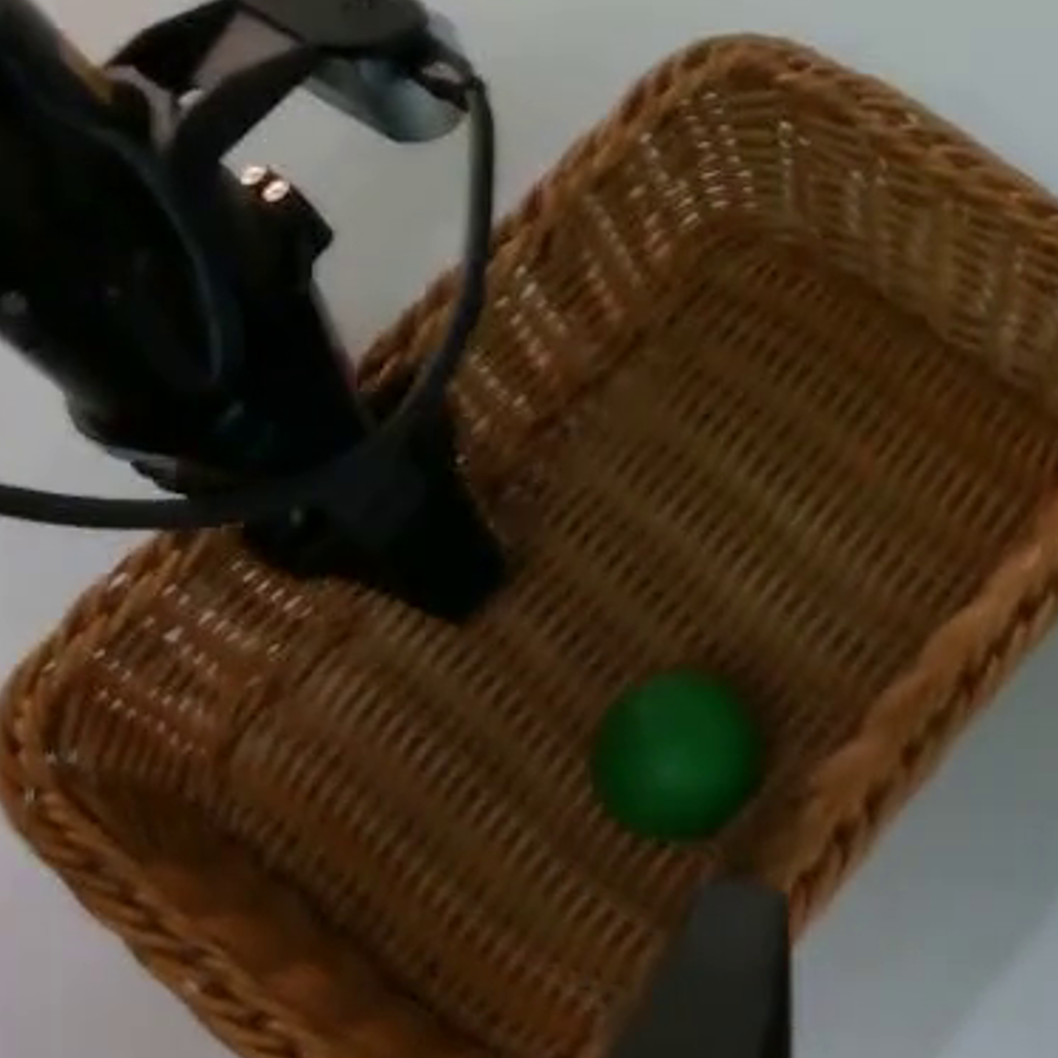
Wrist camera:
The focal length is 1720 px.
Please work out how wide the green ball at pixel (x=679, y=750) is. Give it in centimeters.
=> Approx. 4.5 centimeters
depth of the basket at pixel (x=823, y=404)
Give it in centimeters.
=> Approx. 52.7 centimeters
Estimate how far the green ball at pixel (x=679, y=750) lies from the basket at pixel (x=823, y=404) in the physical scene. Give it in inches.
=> Approx. 5.0 inches
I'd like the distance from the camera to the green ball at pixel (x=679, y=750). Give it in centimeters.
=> Approx. 45.3 centimeters
